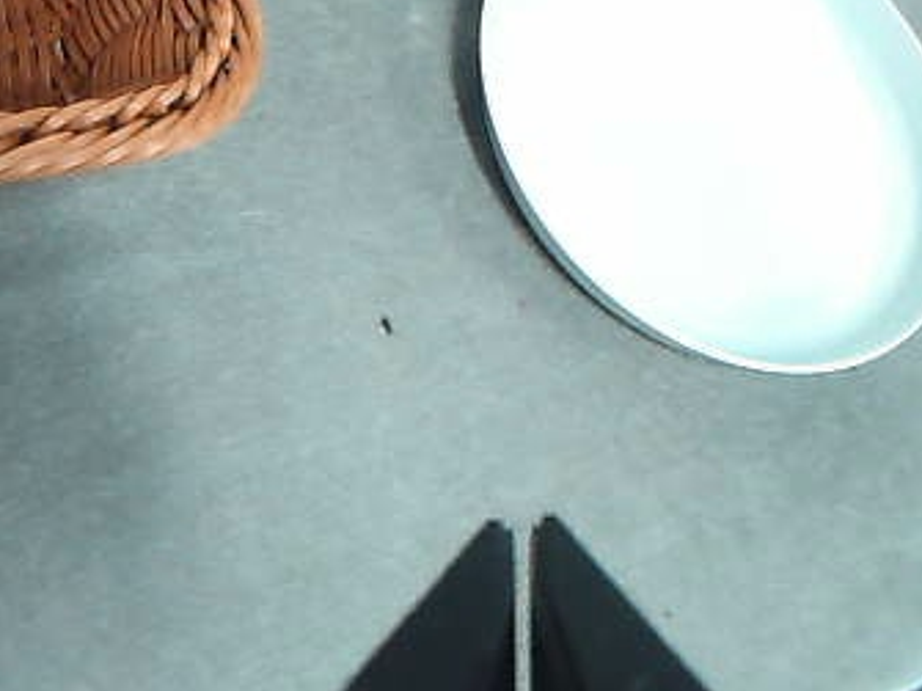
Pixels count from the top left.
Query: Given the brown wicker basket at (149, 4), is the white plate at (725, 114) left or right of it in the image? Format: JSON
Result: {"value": "right"}
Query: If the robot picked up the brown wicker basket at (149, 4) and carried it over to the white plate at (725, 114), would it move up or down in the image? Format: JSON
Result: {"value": "down"}
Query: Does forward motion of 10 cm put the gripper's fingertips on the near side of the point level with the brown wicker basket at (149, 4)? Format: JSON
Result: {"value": true}
